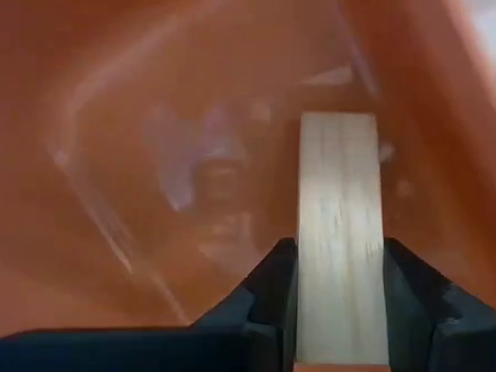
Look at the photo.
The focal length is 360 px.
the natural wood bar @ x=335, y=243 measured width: 0.024 m
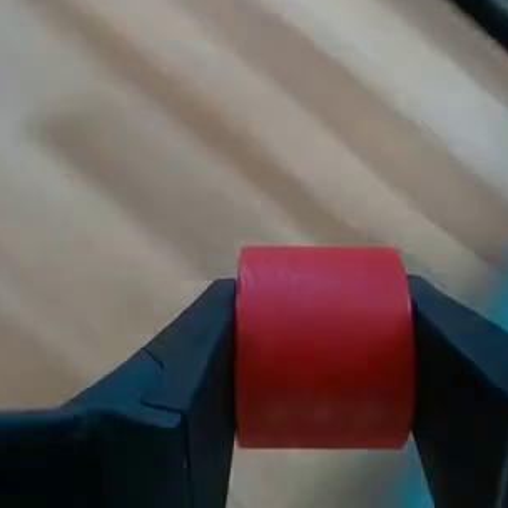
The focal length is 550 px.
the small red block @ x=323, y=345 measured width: 0.029 m
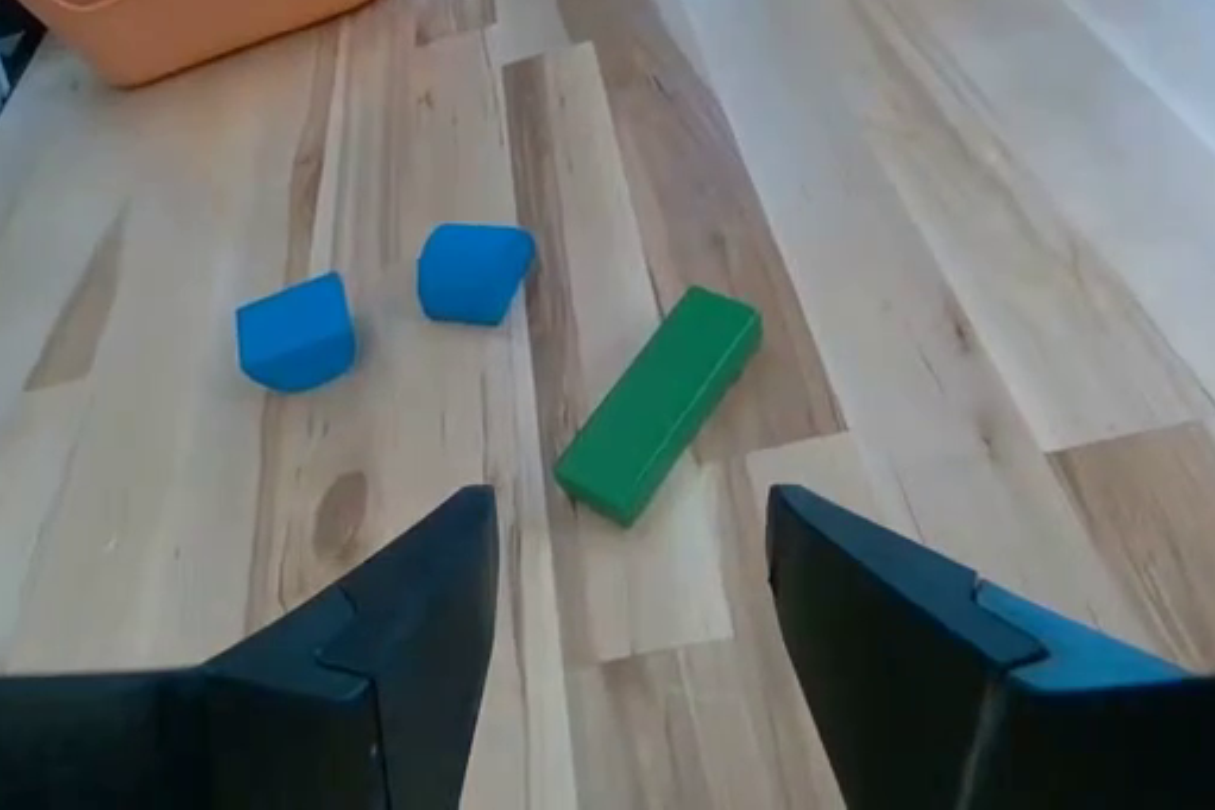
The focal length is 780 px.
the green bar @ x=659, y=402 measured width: 0.027 m
